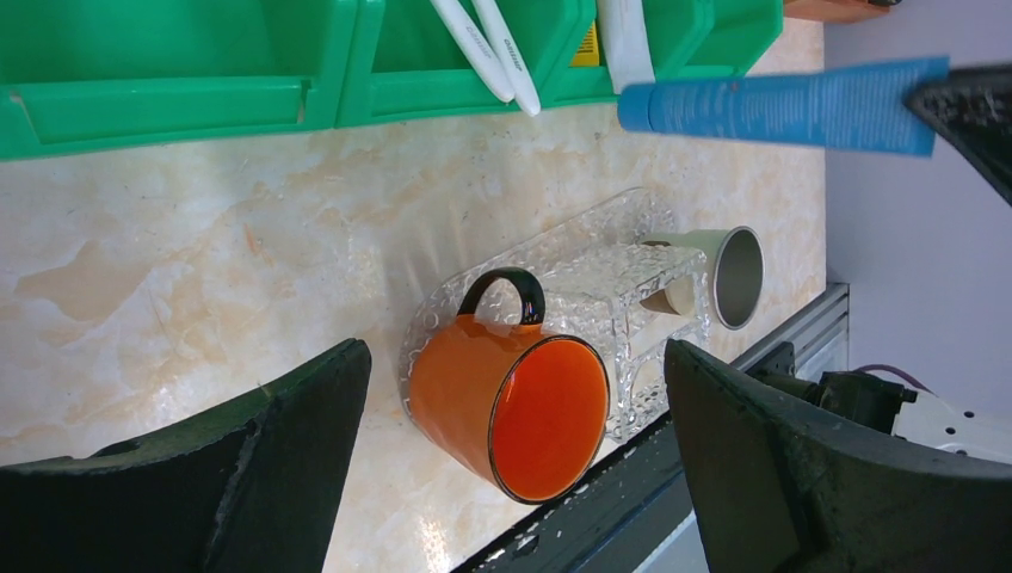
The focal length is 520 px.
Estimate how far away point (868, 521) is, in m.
0.063
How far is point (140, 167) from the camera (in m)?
0.217
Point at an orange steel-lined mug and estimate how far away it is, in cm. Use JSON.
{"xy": [482, 400], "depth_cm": 24.6}
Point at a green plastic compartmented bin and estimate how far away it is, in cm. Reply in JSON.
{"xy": [170, 92], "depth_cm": 18.2}
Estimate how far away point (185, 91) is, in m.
0.184
